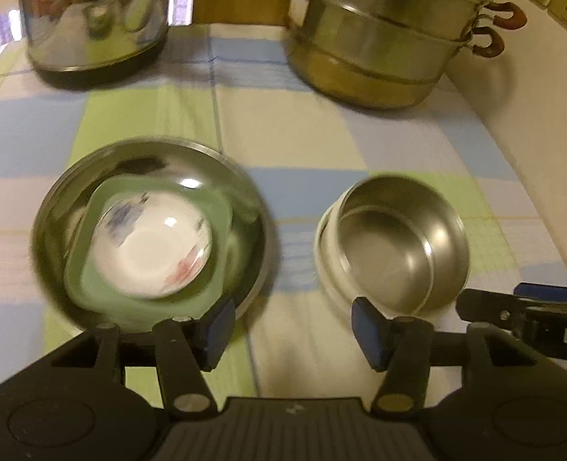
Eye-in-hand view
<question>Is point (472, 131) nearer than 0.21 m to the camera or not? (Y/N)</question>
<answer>N.</answer>
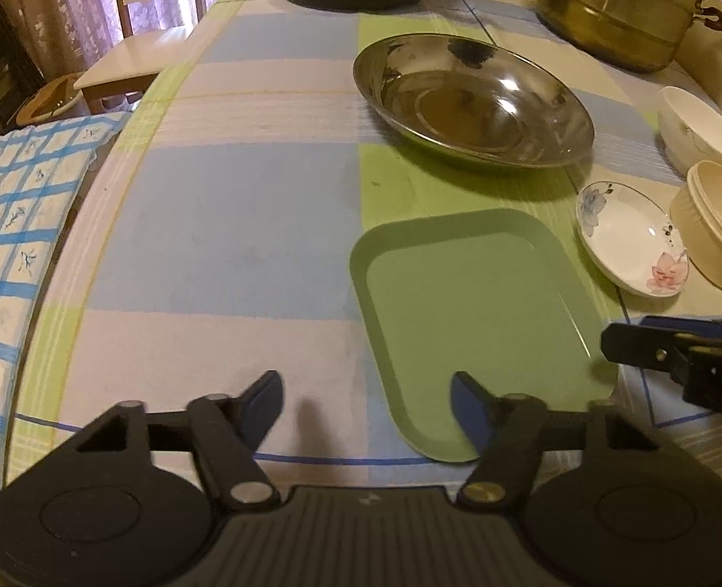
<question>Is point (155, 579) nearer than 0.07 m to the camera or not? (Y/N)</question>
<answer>Y.</answer>
